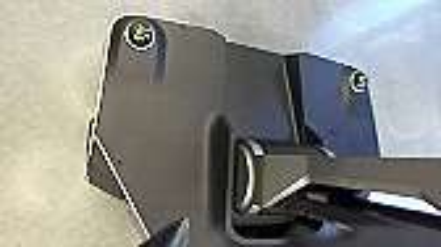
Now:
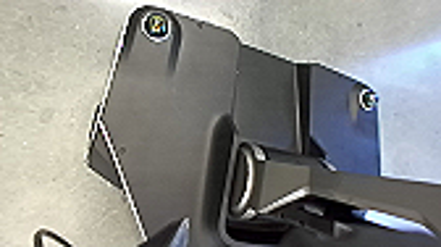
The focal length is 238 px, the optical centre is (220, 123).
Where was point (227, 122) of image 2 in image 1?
[221, 121]
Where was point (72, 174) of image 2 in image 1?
[75, 192]
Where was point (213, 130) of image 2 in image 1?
[209, 130]
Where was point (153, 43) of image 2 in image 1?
[138, 52]
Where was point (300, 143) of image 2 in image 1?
[296, 132]
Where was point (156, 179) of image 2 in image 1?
[158, 187]
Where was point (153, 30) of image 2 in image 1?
[137, 39]
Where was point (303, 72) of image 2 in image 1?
[292, 63]
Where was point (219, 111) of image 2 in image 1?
[213, 111]
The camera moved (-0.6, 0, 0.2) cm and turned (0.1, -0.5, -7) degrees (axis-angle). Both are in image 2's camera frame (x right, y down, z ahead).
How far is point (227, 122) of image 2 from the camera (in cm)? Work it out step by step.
Match in image 1: (221, 121)
Lens distortion: small
Without the rotation = (221, 121) rotated by (-0.1, 0.5, 7) degrees = (223, 122)
Shift in x = 223 - 227 = -4 px, too small to triangulate
Estimated depth: about 44.5 cm
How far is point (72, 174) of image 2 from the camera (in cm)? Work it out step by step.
Match in image 1: (75, 192)
Lens distortion: small
Without the rotation = (75, 192) rotated by (-0.1, 0.5, 7) degrees = (70, 174)
Shift in x = 70 - 72 = -2 px, too small to triangulate
Estimated depth: about 65.2 cm
